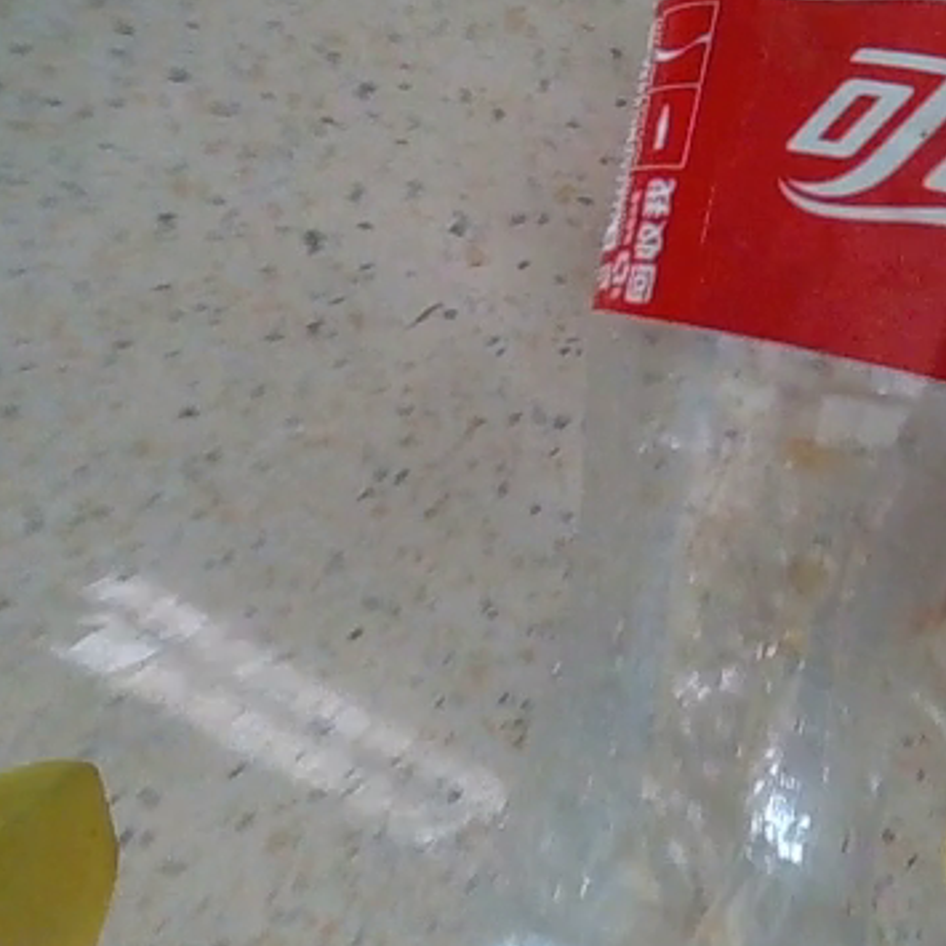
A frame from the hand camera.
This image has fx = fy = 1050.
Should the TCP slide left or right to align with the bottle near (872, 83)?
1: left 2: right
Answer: 2
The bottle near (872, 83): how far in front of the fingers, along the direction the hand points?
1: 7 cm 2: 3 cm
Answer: 1
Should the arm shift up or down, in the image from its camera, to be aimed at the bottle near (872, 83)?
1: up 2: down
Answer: 1
